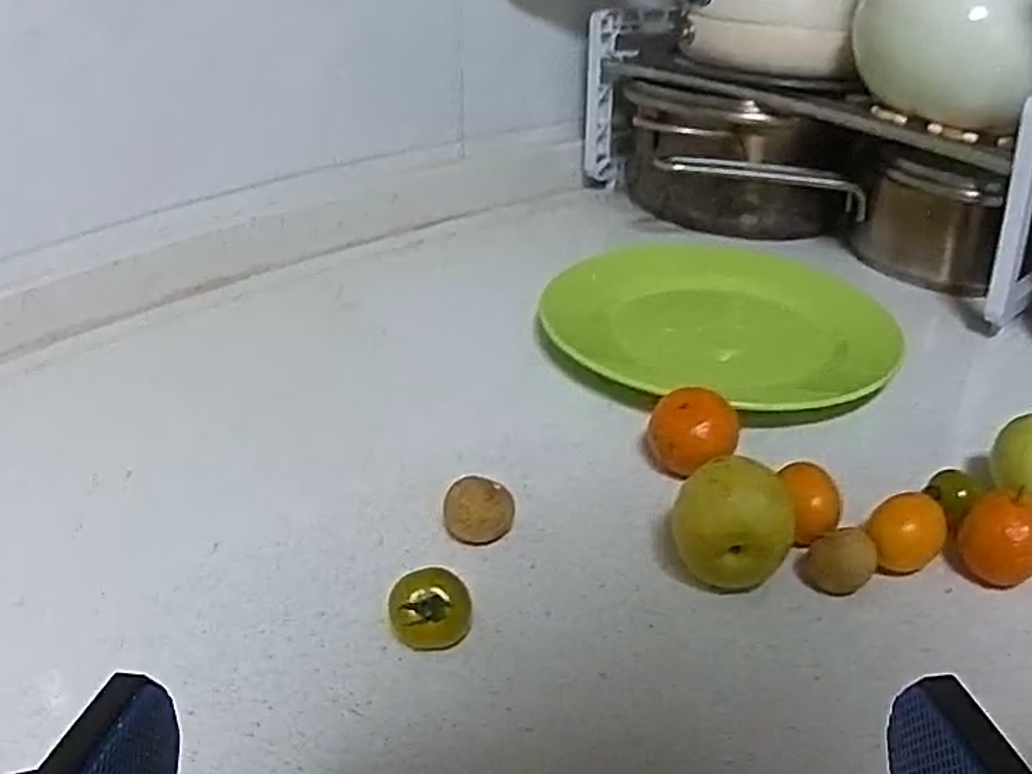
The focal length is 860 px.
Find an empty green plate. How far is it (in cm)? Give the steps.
Pixel: (717, 326)
Opposite edges: (539, 294), (903, 360)
Span in pixels = √((903 - 539)² + (360 - 294)²) = 370 px
Physical span ≈ 22.2 cm
Depth = focal length · physical span / span in pixels = 860 · 22.2 / 370 = 51.6 cm
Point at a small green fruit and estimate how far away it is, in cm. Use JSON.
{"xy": [431, 612], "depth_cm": 29.5}
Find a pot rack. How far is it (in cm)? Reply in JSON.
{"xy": [1027, 213], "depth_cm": 47.6}
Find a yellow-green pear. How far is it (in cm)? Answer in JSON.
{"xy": [728, 525], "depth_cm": 31.2}
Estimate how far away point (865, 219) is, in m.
0.626
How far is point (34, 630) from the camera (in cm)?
30.1
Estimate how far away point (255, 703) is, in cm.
28.1
